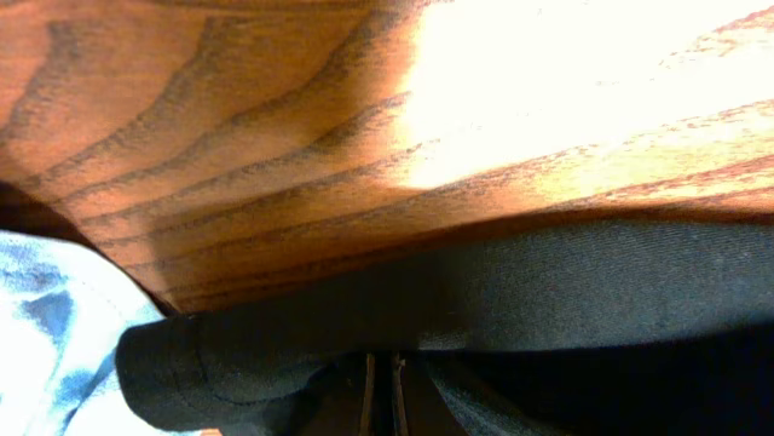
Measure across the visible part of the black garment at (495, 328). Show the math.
Real span: about 16.1 cm
Opposite edges: (127, 332), (748, 326)
Apparent span = sqrt((748 - 127)^2 + (332 - 326)^2) = 621 px
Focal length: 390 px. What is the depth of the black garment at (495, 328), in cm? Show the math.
Distance from the camera = focal length * real span / apparent span = 390 * 16.1 / 621 = 10.1 cm
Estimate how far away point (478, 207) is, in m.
0.100
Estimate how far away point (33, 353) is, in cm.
9.5
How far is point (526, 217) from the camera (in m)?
0.102
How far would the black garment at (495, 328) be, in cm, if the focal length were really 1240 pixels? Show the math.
Distance from the camera = focal length * real span / apparent span = 1240 * 16.1 / 621 = 32.1 cm
